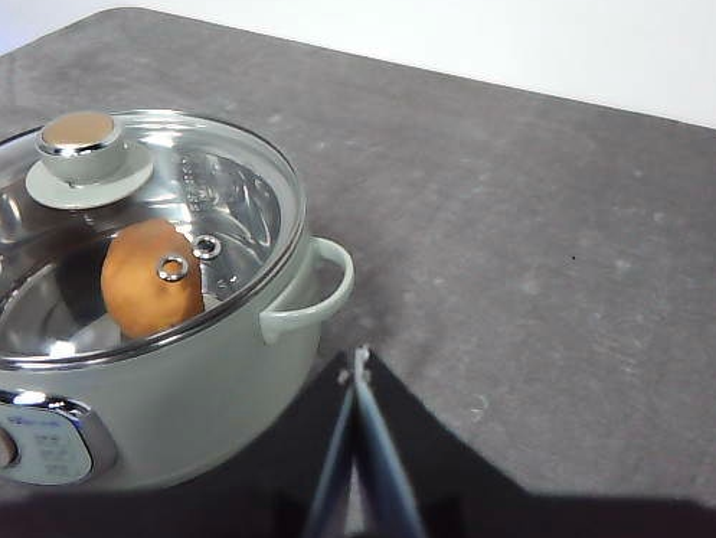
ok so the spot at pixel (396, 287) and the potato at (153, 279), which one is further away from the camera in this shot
The spot at pixel (396, 287) is more distant.
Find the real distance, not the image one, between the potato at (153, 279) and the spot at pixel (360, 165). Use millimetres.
About 326 millimetres apart.
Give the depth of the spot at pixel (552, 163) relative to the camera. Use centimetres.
The spot at pixel (552, 163) sits about 67.3 centimetres away.
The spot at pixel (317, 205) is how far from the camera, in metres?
Depth: 0.624 metres.
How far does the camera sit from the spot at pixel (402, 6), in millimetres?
816 millimetres.
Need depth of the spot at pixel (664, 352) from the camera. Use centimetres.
Looks like 48.5 centimetres.
